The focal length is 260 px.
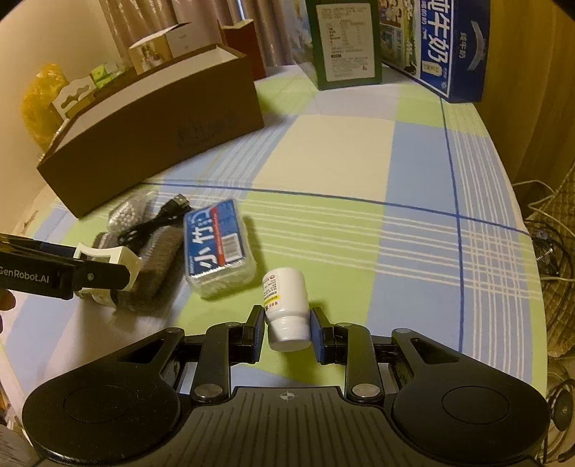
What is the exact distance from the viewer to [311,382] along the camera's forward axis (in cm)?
16.3

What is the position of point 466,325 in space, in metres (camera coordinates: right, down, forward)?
(0.133, 0.057, 0.162)

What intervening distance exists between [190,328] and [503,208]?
0.32m

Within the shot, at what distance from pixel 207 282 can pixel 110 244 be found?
0.490 ft

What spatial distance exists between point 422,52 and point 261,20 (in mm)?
1117

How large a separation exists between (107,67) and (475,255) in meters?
1.67

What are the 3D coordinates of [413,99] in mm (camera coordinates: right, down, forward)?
(210, -248, 362)

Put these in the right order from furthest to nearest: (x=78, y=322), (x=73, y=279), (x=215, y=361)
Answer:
(x=78, y=322) > (x=73, y=279) > (x=215, y=361)

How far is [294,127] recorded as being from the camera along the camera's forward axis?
352 mm

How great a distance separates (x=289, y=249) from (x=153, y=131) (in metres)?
0.25

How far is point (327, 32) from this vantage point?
0.33 meters

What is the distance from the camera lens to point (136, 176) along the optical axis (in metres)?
0.34

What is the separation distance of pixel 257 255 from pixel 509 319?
223mm

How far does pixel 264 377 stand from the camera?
169mm

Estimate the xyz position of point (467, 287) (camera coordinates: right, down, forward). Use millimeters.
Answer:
(144, 31, 178)

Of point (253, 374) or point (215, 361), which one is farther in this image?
point (253, 374)

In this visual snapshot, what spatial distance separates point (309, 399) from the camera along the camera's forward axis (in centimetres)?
5.5

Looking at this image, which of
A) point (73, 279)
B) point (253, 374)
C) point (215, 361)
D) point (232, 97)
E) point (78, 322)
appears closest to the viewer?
point (215, 361)

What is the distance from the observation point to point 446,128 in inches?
11.96

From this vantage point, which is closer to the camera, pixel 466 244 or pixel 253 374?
pixel 253 374

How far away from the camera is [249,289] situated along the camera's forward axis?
0.703 feet

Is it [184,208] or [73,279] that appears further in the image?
[184,208]

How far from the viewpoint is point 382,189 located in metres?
0.25
